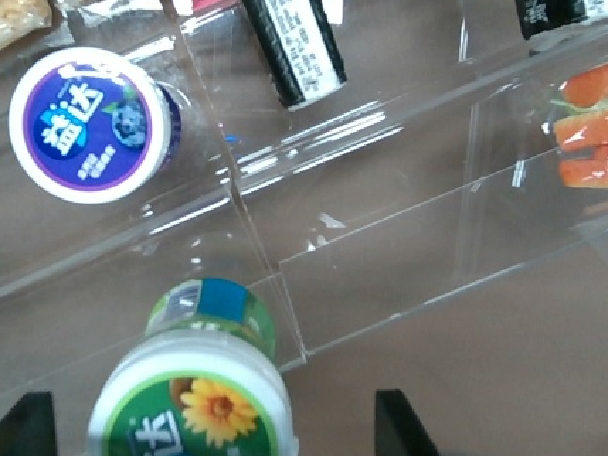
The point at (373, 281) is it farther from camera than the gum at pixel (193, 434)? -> Yes.
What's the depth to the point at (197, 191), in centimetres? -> 35.6 centimetres.
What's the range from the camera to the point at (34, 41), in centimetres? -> 32.7 centimetres.
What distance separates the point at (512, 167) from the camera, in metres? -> 0.377 metres.
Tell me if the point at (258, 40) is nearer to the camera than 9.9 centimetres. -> No.
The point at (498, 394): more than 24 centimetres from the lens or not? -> Yes.
